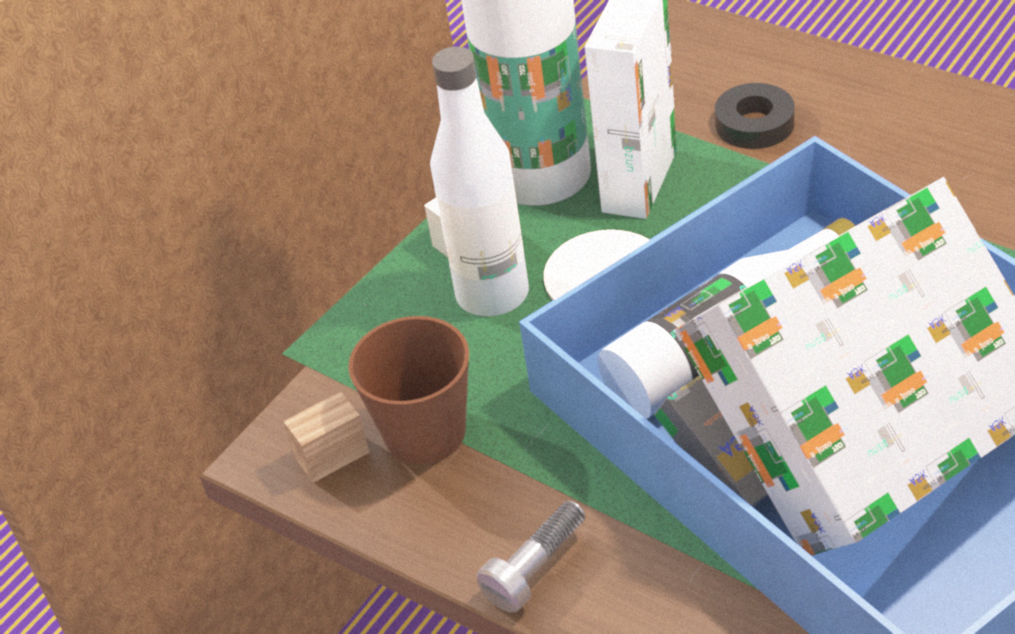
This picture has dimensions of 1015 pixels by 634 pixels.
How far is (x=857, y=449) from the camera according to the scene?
109.8cm

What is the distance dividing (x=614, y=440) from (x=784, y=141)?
390 millimetres

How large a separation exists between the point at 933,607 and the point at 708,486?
0.166 meters

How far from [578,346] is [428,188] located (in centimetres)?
69.6

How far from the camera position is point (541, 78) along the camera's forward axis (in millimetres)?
1370

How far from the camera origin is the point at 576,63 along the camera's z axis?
139.5 centimetres

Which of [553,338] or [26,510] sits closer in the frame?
[553,338]

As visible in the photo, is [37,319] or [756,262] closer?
[756,262]

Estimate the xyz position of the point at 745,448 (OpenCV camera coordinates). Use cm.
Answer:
(15.7, 8.7, 113.3)

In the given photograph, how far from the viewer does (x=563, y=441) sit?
126.8cm

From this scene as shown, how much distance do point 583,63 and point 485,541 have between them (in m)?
1.809

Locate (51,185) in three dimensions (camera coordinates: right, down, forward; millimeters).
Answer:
(-389, -112, 1463)

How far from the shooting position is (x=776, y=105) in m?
1.491

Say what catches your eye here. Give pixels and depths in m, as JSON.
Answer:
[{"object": "box", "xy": [631, 104], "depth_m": 1.349}, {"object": "block", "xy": [327, 437], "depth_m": 1.249}]

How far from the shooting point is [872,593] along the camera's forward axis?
3.732ft

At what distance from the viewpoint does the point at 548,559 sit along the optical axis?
119.3 centimetres

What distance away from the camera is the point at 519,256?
4.432 feet

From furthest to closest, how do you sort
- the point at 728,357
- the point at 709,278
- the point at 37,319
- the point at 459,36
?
1. the point at 459,36
2. the point at 37,319
3. the point at 709,278
4. the point at 728,357
